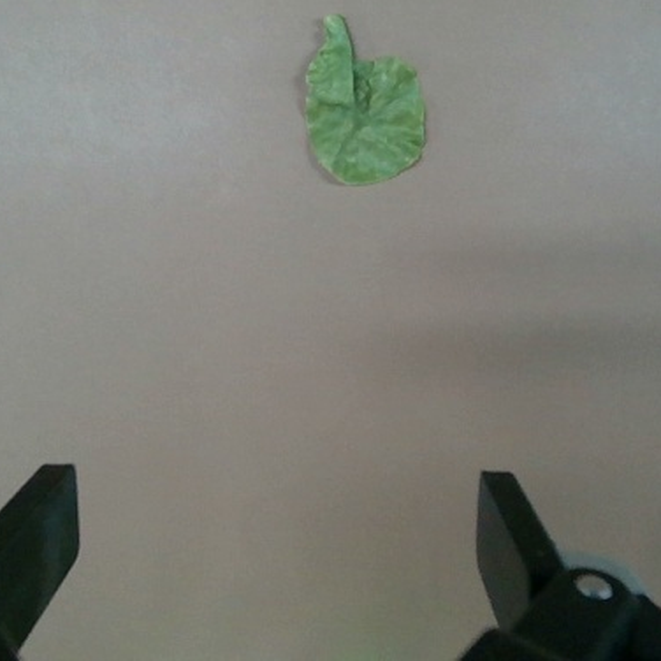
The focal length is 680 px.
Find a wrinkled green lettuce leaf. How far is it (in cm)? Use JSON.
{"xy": [364, 111], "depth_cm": 60.7}
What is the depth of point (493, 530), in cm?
13.5
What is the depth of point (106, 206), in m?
0.618
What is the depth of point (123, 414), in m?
0.642
